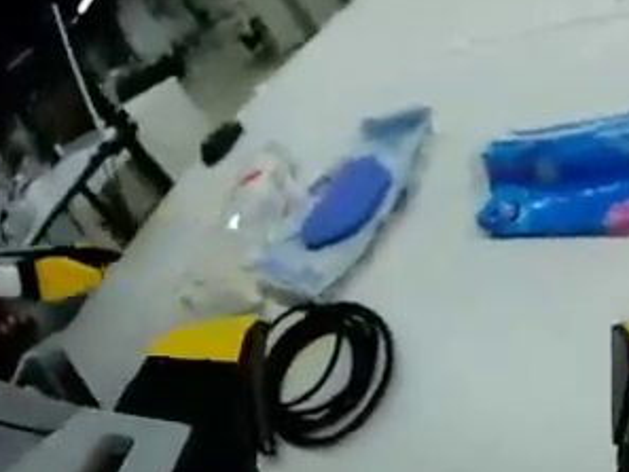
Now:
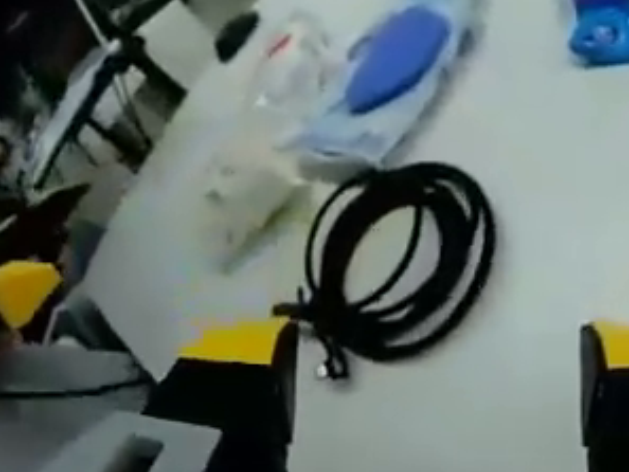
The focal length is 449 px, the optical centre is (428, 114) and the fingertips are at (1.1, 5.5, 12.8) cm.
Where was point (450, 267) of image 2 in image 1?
[357, 384]
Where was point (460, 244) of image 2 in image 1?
[366, 368]
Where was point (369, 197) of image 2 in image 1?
[305, 324]
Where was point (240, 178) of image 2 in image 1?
[209, 291]
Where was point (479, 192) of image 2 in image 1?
[385, 331]
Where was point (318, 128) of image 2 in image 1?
[277, 254]
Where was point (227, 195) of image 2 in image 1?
[197, 303]
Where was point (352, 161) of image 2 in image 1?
[297, 292]
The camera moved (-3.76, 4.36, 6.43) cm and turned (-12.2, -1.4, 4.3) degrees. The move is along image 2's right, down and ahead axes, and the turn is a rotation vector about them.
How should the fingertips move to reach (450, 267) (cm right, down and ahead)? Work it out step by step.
In image 1: (357, 384)
Lens distortion: too large to triangulate
Estimated depth ≈ 20.3 cm
Right of the camera ≈ 1.0 cm
Down from the camera ≈ 7.2 cm
From the fingertips = (right, down, depth) - fingertips = (1.0, 7.2, 20.3) - (1.1, 5.5, 12.8) = (-0.1, 1.7, 7.5) cm
Would the fingertips close on that exact spot? no
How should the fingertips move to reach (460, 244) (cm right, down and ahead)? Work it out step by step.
In image 1: (366, 368)
Lens distortion: too large to triangulate
Estimated depth ≈ 20.9 cm
Right of the camera ≈ 1.6 cm
Down from the camera ≈ 6.3 cm
From the fingertips = (right, down, depth) - fingertips = (1.6, 6.3, 20.9) - (1.1, 5.5, 12.8) = (0.5, 0.8, 8.1) cm
Would the fingertips close on that exact spot? no
